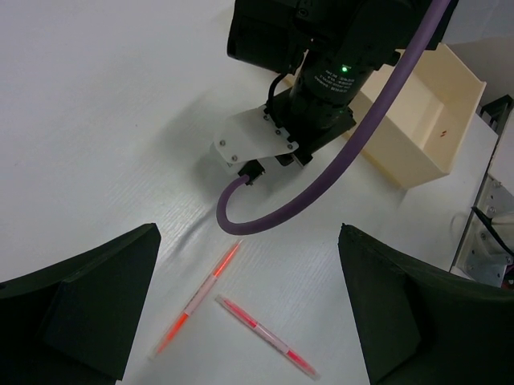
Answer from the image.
Input: Should an alarm that triggers when the pens at (197, 301) is left of the gripper in the camera view stay silent?
Output: no
Input: Which side of the pens at (197, 301) do I put my fingers on to slide it closer to the gripper, right or left, in the camera view?
Output: left
